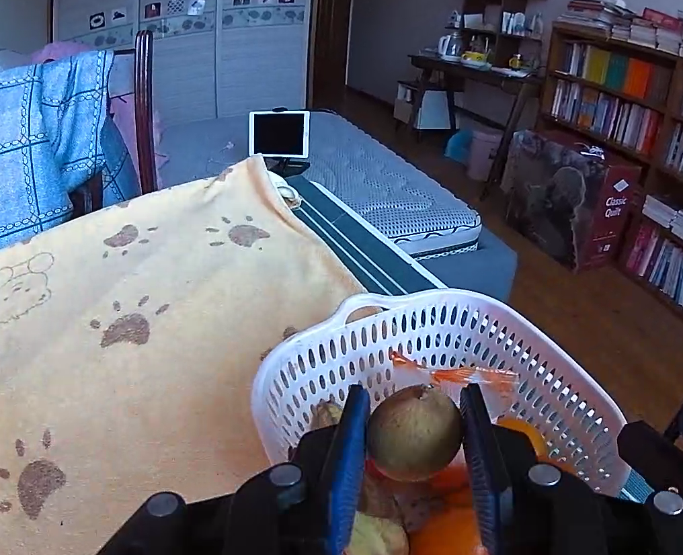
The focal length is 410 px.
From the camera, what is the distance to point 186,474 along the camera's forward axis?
22.3 cm

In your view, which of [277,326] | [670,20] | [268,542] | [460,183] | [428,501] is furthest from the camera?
[460,183]

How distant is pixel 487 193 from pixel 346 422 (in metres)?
2.441

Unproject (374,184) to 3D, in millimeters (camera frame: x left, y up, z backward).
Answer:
(-109, 326, -1423)

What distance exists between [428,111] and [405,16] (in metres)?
1.316

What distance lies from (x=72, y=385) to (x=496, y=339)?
0.311 meters

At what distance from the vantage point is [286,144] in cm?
142.2

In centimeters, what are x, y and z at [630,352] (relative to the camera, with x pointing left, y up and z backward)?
(-105.6, -27.7, -124.1)

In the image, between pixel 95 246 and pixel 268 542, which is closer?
pixel 268 542

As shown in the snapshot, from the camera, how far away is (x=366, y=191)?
4.491ft

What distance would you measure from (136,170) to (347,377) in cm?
83.3

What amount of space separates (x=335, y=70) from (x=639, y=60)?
4.267 metres

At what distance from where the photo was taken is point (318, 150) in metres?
1.752

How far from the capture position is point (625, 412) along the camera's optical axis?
1.023 meters

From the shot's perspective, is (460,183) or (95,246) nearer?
(95,246)

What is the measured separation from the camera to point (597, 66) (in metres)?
1.639

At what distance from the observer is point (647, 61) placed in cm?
134.4

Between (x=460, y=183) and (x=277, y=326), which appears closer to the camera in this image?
(x=277, y=326)

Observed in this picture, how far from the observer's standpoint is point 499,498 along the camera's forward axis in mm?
67

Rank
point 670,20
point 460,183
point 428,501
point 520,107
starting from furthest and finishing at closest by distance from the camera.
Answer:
point 460,183 → point 520,107 → point 670,20 → point 428,501

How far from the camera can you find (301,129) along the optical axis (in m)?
1.384

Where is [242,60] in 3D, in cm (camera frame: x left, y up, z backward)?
(93.6, 188.4, -321.2)

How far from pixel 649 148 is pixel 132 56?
200.7 cm
